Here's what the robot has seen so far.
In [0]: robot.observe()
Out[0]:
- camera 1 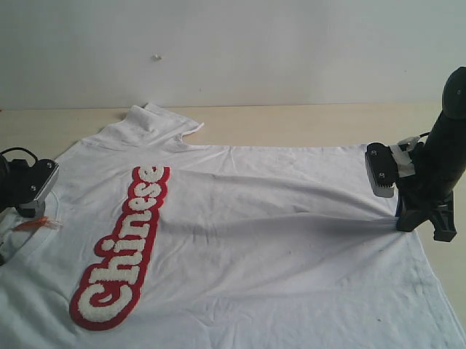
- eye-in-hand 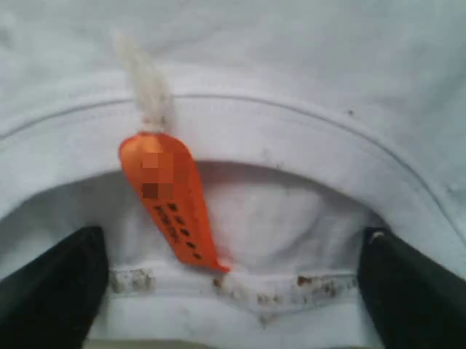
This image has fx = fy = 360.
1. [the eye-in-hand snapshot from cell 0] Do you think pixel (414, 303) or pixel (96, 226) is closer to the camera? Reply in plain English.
Measured from the camera, the closer of pixel (414, 303) and pixel (96, 226) is pixel (414, 303).
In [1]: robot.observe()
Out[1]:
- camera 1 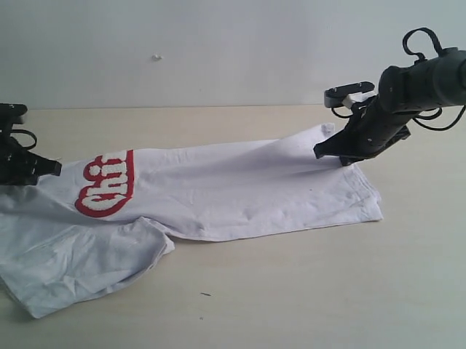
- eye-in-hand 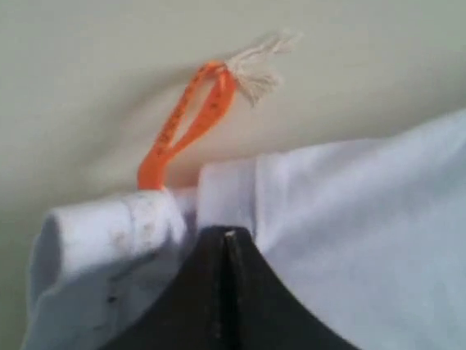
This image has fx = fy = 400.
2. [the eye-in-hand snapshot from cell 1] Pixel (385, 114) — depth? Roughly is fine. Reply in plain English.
The depth of pixel (385, 114) is 6 inches.
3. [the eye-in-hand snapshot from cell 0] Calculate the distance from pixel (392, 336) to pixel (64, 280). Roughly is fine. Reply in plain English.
The distance separating pixel (392, 336) and pixel (64, 280) is roughly 4 inches.
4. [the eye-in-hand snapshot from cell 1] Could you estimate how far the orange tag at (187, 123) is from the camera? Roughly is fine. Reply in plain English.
The orange tag at (187, 123) is at a depth of 6 inches.
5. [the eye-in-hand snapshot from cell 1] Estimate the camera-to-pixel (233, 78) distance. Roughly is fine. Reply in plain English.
Pixel (233, 78) lies at roughly 6 inches from the camera.
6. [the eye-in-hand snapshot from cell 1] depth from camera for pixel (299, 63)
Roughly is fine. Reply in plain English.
Seen from the camera, pixel (299, 63) lies at a depth of 6 inches.
